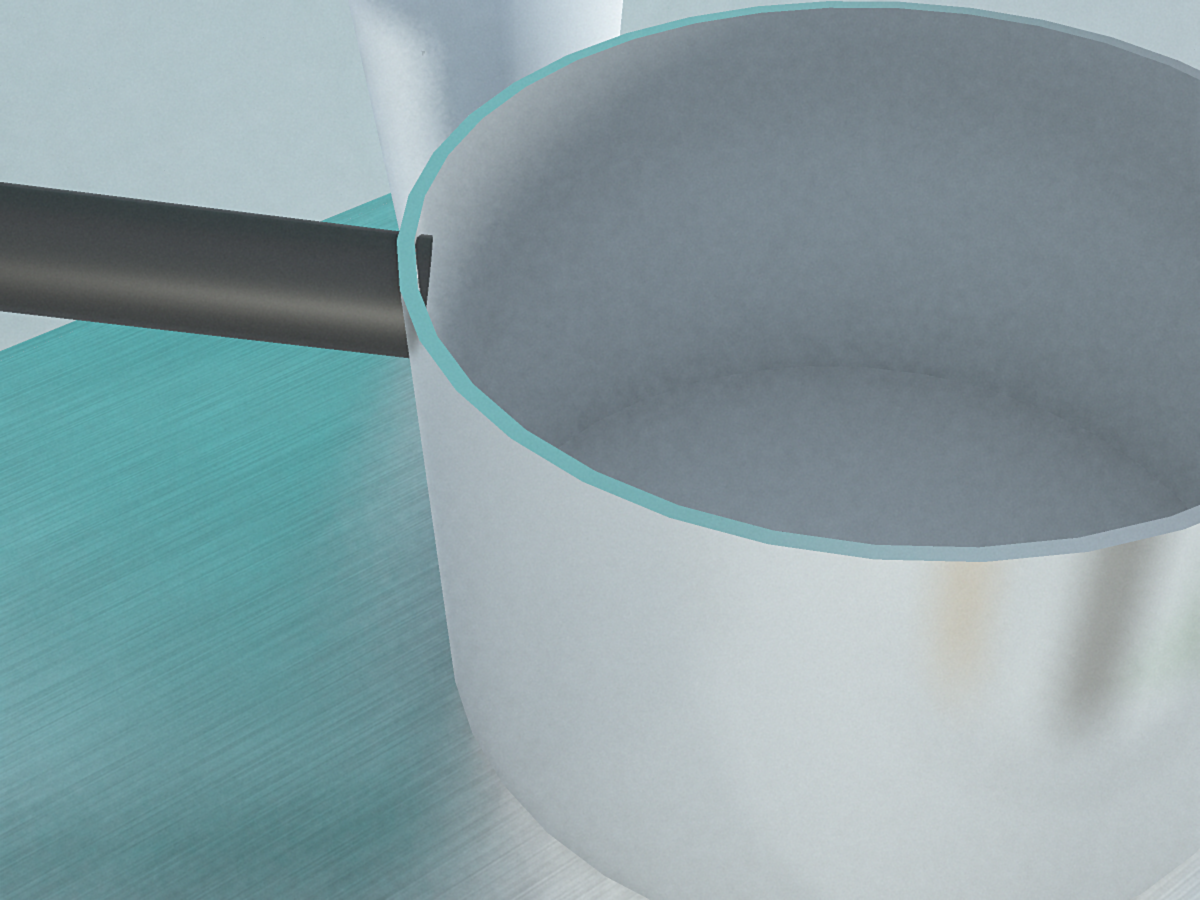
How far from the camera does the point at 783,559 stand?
259 mm

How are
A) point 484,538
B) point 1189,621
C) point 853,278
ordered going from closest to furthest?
1. point 1189,621
2. point 484,538
3. point 853,278

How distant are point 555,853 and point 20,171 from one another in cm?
264.7

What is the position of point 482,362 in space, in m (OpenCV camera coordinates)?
(-0.024, -0.018, 0.375)

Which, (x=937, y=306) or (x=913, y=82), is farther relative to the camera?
(x=937, y=306)

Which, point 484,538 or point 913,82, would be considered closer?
point 484,538

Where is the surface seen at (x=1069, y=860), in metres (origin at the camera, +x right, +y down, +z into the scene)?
(0.078, 0.068, 0.307)

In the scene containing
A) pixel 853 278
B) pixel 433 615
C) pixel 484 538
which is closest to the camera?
pixel 484 538

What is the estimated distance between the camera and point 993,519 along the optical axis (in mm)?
396

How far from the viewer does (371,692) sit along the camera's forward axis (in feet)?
1.203

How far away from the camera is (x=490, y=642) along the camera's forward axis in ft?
1.053

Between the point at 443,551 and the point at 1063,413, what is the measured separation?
0.162 metres

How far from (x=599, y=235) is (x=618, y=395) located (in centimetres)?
4.4

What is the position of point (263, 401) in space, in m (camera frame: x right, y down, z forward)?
(-0.080, -0.012, 0.439)

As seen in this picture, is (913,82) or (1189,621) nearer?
(1189,621)

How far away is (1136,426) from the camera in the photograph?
1.330ft

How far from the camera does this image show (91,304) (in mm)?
312

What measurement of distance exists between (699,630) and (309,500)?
0.158 metres

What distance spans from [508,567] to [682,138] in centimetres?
13.1

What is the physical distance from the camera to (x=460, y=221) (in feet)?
1.152

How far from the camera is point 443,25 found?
1.304 feet

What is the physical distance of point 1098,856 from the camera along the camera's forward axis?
309 mm

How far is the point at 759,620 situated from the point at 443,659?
0.392ft
